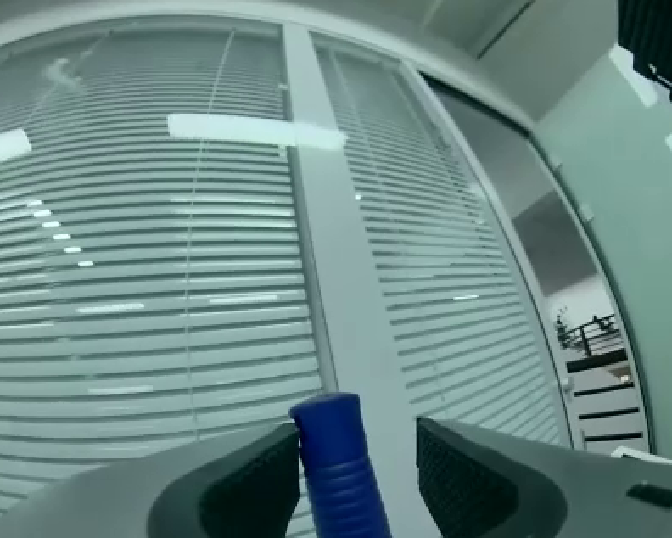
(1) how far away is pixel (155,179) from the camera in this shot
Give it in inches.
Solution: 13.9 in
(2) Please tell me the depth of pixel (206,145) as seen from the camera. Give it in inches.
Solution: 16.3 in
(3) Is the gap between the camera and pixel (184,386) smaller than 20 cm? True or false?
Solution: false
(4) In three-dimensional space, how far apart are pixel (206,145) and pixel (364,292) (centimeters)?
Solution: 37.3 cm
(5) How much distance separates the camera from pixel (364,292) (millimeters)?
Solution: 350 mm
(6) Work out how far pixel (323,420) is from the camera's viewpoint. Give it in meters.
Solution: 0.082 m
